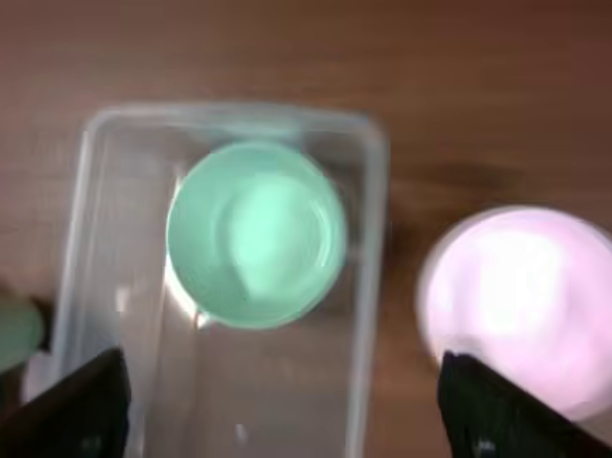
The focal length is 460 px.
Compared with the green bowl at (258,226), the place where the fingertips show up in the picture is lower.
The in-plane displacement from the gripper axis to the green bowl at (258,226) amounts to 2.9cm left and 8.6cm down.
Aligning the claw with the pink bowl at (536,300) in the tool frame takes 15.9cm right and 11.5cm down.
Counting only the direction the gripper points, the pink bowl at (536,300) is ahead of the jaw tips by 17.9cm.
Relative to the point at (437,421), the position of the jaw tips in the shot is higher.
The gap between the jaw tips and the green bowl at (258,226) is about 24.8cm.
